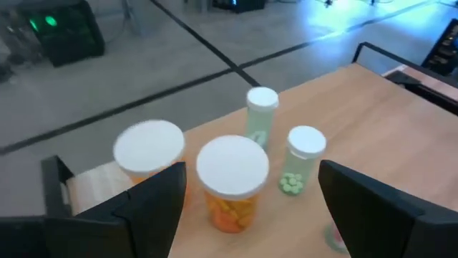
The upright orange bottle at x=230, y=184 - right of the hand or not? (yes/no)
No.

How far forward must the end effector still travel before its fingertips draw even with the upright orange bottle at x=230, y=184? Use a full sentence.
The upright orange bottle at x=230, y=184 lies ahead of the gripper tips, along the gripper axis, by 0.7 in.

